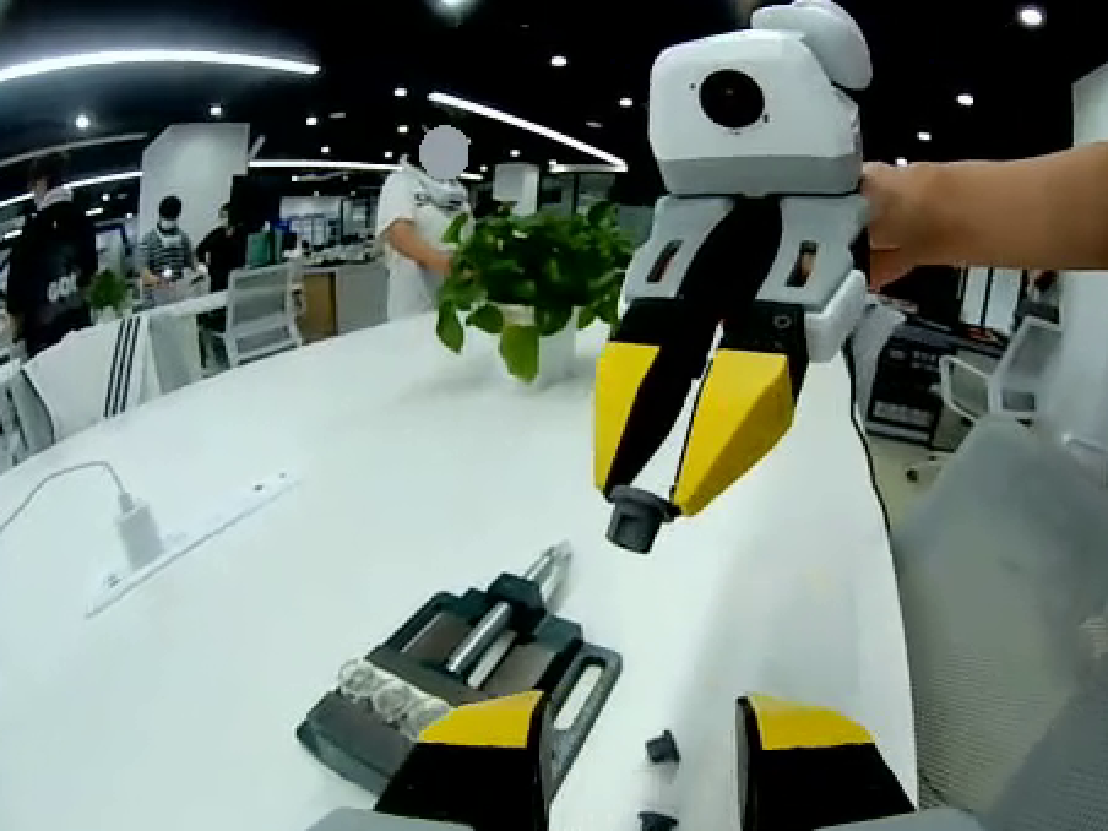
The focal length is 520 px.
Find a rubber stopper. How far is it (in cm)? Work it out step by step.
Pixel: (633, 523)
Edges: (628, 551), (648, 493)
Size in the image = sqrt((648 - 628)^2 + (551 - 493)^2) = 61 px
Real size ≈ 1.6 cm
Distance from the camera = focal length * real size / size in the image = 520 * 1.6 / 61 = 13.6 cm
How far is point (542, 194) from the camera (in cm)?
555.5
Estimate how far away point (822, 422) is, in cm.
76.1
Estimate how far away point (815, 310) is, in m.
0.14
